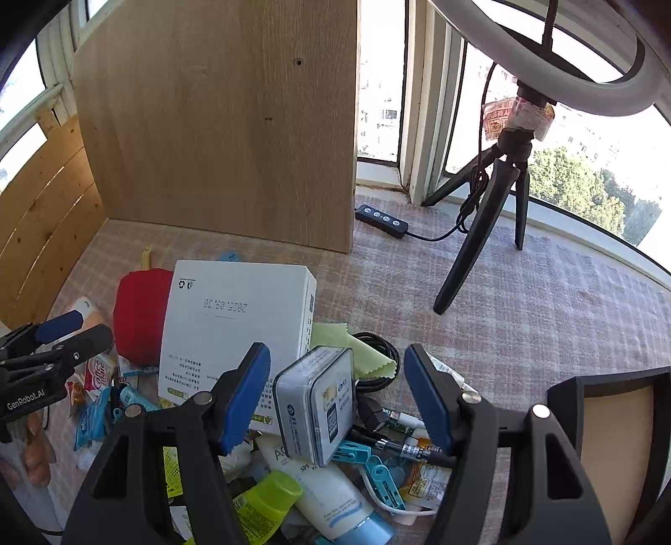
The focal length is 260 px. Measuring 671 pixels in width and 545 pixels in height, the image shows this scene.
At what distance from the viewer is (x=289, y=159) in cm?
23.0

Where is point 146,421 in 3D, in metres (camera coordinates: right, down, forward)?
(-0.061, 0.045, 0.056)

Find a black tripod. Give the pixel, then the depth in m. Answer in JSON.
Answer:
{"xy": [495, 201], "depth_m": 0.187}

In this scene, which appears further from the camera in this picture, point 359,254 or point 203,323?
point 359,254

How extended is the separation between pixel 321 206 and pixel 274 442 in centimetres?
22.9

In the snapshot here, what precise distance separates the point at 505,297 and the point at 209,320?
0.32 meters

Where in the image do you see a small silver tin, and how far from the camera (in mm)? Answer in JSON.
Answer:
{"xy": [319, 403], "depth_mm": 146}

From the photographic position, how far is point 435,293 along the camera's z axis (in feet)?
0.90

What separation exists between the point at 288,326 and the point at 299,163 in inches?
6.13

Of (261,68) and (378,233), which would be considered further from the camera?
(378,233)

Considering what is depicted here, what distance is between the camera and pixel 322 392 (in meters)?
0.15

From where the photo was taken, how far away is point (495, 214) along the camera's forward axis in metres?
0.19

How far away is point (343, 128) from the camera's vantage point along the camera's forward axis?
0.646 ft

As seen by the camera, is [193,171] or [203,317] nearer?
[203,317]

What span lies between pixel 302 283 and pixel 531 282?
0.30m

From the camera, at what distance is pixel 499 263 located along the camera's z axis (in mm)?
292

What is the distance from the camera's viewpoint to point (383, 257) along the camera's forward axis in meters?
0.31

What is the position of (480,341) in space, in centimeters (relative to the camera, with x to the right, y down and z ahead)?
(15.4, 6.3, 23.9)

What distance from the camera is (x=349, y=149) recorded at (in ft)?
0.69

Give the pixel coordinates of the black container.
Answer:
(617, 415)

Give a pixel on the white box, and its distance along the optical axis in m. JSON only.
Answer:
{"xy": [235, 319], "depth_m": 0.185}
